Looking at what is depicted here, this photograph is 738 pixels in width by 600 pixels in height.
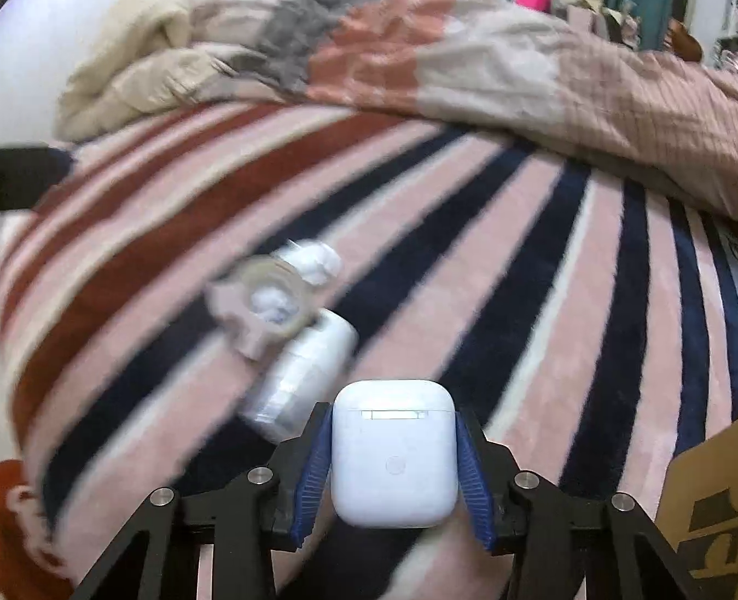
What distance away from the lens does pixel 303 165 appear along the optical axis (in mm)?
267

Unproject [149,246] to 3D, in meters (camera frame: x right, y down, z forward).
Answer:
(-0.159, -0.042, 0.205)

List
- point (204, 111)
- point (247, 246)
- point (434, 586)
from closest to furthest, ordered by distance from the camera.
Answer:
point (434, 586) < point (247, 246) < point (204, 111)

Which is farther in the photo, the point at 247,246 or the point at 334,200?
the point at 334,200

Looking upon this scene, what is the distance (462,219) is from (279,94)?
1.126 ft

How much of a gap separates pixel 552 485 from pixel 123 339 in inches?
8.18

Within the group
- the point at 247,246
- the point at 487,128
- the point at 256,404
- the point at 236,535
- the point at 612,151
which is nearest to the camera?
the point at 236,535

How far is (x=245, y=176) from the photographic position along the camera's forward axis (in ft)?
0.85

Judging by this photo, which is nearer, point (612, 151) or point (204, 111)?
point (612, 151)

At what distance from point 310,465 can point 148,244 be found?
211 millimetres

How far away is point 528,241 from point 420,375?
0.13 meters

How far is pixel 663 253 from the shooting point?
0.21 m

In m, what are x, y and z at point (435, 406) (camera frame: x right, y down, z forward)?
(0.020, 0.033, 0.099)

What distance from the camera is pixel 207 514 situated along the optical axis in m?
0.06

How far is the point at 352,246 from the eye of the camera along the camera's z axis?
0.656 feet

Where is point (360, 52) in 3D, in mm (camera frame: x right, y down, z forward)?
(-15, -312, 340)

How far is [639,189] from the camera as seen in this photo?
0.29 meters

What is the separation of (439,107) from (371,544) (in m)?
0.39

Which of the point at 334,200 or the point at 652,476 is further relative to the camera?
the point at 334,200

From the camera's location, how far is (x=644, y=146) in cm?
23.2

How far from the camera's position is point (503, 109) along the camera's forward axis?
0.968 feet

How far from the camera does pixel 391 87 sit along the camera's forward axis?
1.114 ft

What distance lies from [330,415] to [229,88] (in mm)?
513
